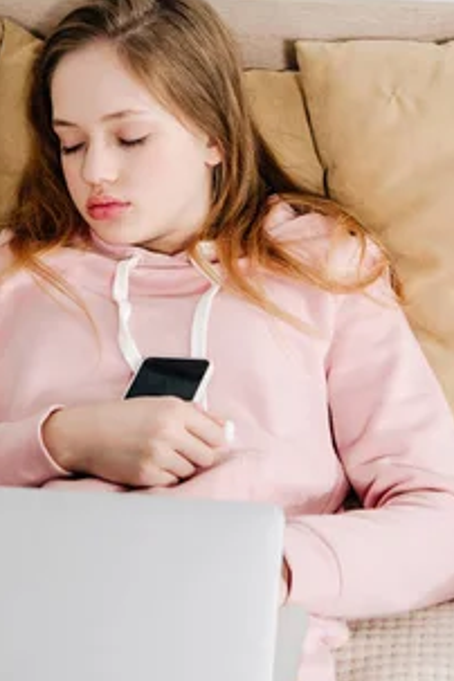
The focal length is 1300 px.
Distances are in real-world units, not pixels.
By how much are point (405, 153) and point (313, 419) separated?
1.16 ft

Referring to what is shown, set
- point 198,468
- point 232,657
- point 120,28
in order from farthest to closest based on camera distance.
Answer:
point 120,28
point 198,468
point 232,657

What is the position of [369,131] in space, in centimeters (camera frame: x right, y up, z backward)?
(16, 23, -144)

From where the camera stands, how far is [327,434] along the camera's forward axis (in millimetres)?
1246

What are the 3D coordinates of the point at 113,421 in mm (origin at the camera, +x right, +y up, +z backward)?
(-94, -66, -1078)

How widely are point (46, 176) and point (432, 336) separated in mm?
446

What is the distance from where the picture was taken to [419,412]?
123 cm

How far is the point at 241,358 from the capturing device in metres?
1.22

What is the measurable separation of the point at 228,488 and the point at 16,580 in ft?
1.04

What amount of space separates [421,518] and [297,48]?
633 millimetres

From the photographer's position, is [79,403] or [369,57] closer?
[79,403]

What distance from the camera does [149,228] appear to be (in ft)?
4.18

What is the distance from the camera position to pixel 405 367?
49.1 inches

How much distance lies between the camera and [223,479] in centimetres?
110

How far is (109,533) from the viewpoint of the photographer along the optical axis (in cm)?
82

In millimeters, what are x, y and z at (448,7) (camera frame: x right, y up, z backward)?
(270, 404, -1558)

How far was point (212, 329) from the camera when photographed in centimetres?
124

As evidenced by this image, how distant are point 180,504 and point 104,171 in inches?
19.6

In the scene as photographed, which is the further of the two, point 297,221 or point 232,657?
point 297,221

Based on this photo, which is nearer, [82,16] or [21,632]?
[21,632]

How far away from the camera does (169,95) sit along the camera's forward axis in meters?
1.29

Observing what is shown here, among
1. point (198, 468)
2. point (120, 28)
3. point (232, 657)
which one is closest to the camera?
point (232, 657)

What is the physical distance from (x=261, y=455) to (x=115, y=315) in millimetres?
209
